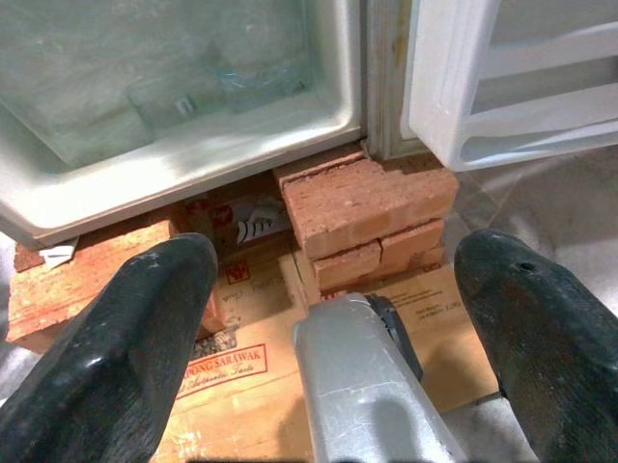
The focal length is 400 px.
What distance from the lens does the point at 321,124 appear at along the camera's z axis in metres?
0.482

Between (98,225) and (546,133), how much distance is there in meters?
0.487

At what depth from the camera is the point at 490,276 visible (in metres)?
0.082

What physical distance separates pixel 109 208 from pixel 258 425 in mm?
345

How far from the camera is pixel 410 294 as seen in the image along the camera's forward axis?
1.985ft

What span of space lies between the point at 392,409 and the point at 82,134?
1.546 feet

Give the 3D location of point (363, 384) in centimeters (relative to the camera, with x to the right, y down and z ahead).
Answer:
(2.5, 7.4, 18.8)

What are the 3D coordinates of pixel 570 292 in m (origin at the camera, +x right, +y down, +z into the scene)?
(0.044, 0.011, 0.066)

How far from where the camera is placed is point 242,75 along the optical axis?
483 mm

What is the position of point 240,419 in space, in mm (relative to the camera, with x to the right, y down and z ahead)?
(-99, 262, 540)

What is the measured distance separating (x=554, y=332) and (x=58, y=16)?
0.469 m

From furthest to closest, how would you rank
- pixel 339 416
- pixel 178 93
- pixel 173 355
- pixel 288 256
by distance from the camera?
pixel 288 256
pixel 178 93
pixel 339 416
pixel 173 355

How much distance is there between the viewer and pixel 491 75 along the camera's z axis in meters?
0.296

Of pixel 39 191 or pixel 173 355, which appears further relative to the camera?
pixel 39 191

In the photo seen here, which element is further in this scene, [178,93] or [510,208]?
[510,208]

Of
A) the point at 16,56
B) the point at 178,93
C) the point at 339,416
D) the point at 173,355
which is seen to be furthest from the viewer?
the point at 178,93

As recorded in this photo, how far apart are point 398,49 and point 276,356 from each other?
1.439 ft

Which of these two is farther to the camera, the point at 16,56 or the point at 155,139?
the point at 155,139

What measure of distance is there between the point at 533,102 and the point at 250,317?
475mm

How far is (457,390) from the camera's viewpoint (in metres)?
0.521

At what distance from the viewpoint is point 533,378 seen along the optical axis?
7.1 cm

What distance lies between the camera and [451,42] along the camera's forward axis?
0.286 meters

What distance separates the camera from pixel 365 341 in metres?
0.218
